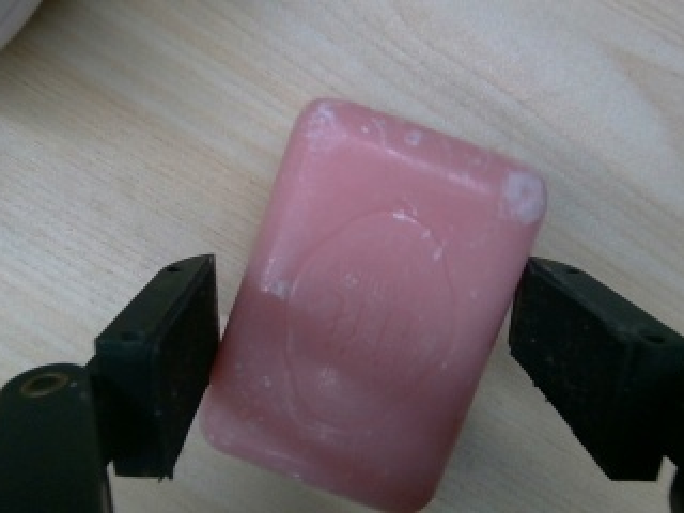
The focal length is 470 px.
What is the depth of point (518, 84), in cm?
11.2
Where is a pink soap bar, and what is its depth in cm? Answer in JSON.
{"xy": [405, 214], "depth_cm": 7.7}
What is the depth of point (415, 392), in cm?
7.9
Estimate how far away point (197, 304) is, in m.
0.081
